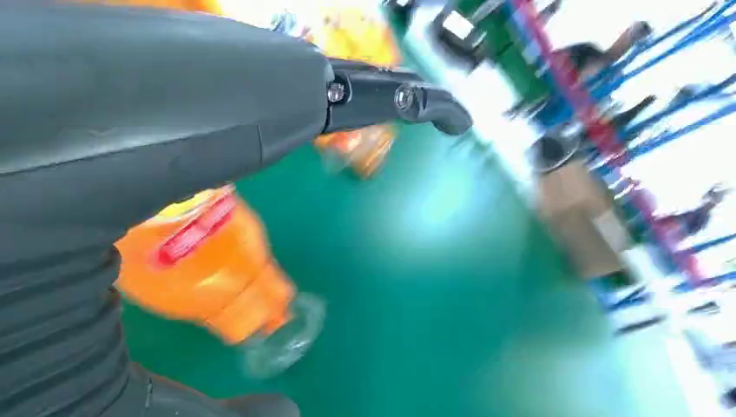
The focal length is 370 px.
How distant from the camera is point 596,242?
838mm

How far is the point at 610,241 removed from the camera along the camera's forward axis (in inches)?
32.32

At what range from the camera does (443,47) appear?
91.7 cm

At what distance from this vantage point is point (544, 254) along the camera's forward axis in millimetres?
777

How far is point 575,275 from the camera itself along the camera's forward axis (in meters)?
0.858

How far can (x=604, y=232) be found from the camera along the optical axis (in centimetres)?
81.7
